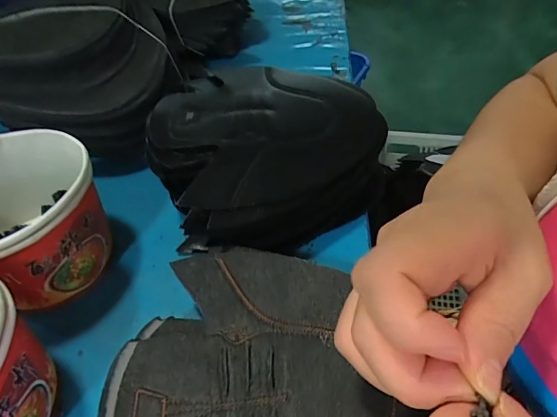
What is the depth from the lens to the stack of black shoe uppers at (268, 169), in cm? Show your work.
Edge pixels: (146, 134), (388, 134)
Actual span across the line of sight ≈ 21.5 cm
Span in the image = 388 - 146 = 242 px
Focal length ≈ 410 px
Distance = focal length × actual span / span in the image = 410 × 21.5 / 242 = 36.4 cm
